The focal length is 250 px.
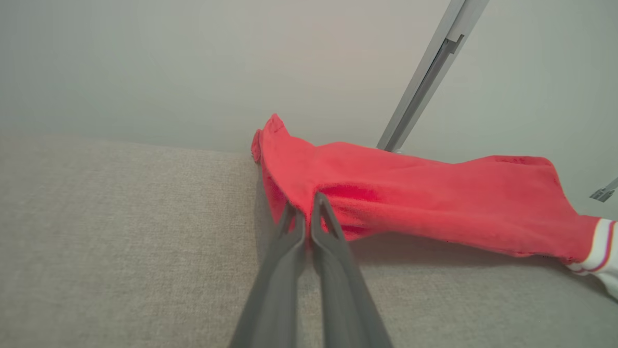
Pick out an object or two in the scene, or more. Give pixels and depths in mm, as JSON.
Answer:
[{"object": "grey metal rail", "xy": [426, 71], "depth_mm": 522}]

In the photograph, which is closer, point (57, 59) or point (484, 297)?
point (484, 297)

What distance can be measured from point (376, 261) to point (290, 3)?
15.69 inches

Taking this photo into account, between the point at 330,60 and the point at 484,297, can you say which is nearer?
the point at 484,297

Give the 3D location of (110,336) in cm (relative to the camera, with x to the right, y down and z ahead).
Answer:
(-8.8, 7.2, 10.7)

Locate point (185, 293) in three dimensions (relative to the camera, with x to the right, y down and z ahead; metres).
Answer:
(-0.065, 0.063, 0.131)

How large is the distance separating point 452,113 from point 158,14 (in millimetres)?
610

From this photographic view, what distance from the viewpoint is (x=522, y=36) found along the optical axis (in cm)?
50.0

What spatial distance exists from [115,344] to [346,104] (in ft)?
1.64

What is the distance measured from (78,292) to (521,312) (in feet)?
0.94

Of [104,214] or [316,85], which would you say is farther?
[316,85]

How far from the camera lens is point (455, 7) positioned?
45.1cm

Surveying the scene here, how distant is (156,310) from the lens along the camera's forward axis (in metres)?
0.12

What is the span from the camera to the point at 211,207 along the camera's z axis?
182 millimetres

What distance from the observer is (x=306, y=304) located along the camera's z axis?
0.14 m

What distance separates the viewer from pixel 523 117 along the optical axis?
0.64 m

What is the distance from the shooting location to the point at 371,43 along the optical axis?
458 mm

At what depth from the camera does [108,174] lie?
185 mm
